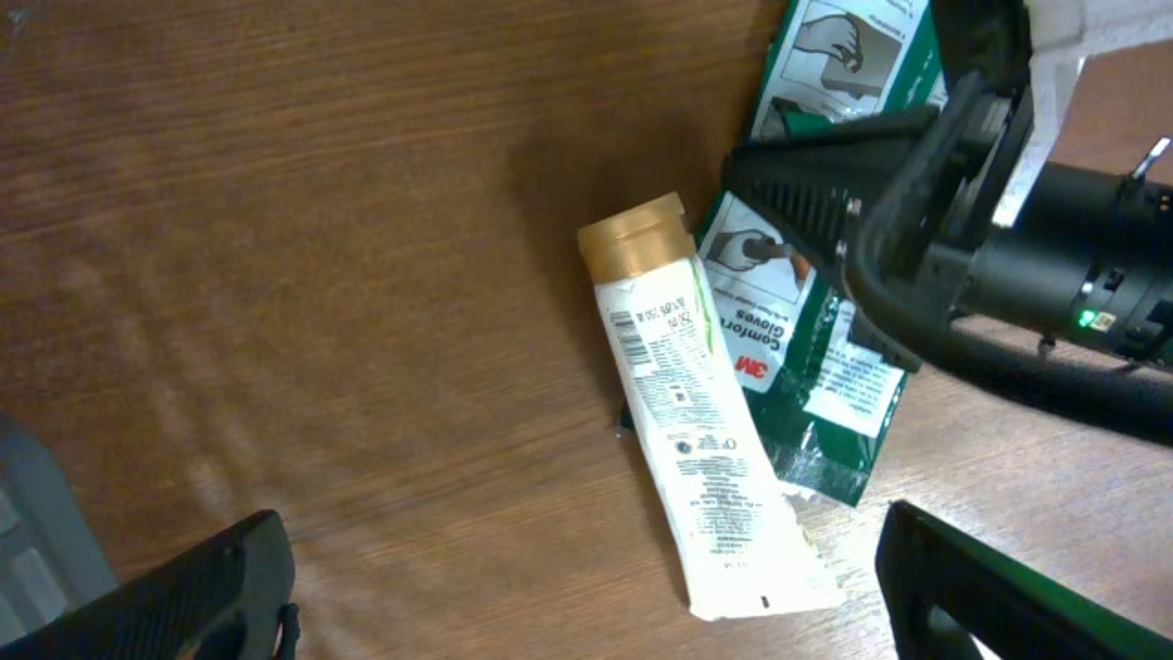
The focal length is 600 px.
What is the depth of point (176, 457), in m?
0.266
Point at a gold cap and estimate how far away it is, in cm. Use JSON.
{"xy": [633, 241], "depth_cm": 24.1}
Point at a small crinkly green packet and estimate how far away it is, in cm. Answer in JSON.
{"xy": [853, 65], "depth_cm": 28.2}
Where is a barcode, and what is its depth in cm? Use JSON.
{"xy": [633, 347], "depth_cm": 24.8}
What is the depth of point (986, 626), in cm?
7.1
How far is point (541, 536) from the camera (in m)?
0.298
